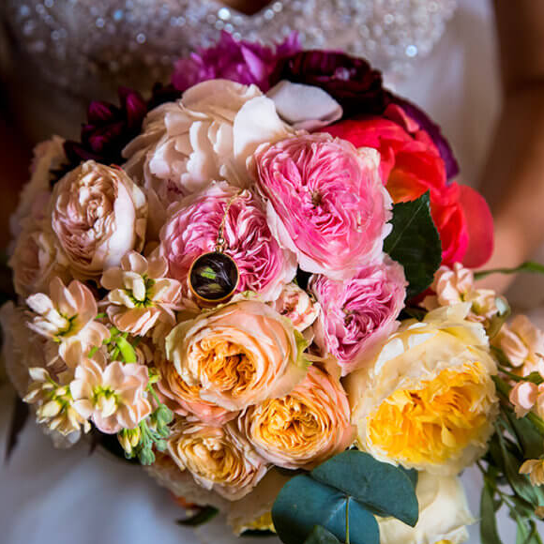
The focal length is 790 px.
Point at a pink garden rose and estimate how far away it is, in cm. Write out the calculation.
Position in the image: (324, 201)
Endpoints: (284, 139), (367, 263)
Apparent span = √((367 − 284)² + (263 − 139)²) = 149 px
Physical span ≈ 7.8 cm
Distance = focal length × physical span ÷ apparent span = 790 × 7.8 ÷ 149 = 41.4 cm
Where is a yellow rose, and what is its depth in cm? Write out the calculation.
Position in the image: (429, 395)
Endpoints: (396, 462), (469, 305)
Apparent span = √((469 − 396)² + (462 − 305)²) = 173 px
Physical span ≈ 9.6 cm
Distance = focal length × physical span ÷ apparent span = 790 × 9.6 ÷ 173 = 43.8 cm
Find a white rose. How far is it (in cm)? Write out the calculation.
Position in the image: (204, 139)
Endpoints: (128, 172), (275, 105)
Apparent span = √((275 − 128)² + (172 − 105)²) = 162 px
Physical span ≈ 8.9 cm
Distance = focal length × physical span ÷ apparent span = 790 × 8.9 ÷ 162 = 43.4 cm
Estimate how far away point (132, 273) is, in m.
0.401
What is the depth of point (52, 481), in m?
0.641
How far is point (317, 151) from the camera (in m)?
0.422
